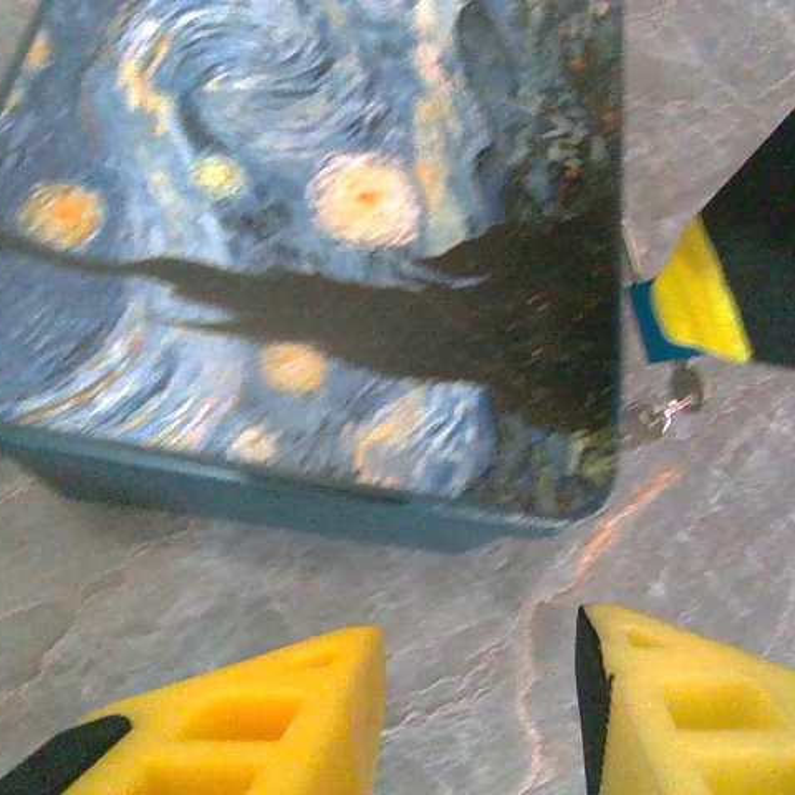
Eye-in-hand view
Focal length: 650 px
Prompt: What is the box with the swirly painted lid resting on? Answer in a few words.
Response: A grey, stone-patterned surface

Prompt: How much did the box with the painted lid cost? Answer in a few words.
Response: Can't tell from the photo

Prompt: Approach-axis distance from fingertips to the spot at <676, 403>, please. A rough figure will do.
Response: For the fingertips to be even with the spot at <676, 403>, the arm must advance 145 mm.

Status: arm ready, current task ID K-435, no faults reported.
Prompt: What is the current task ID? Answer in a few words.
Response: K-435

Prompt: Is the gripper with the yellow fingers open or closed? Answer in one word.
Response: Open

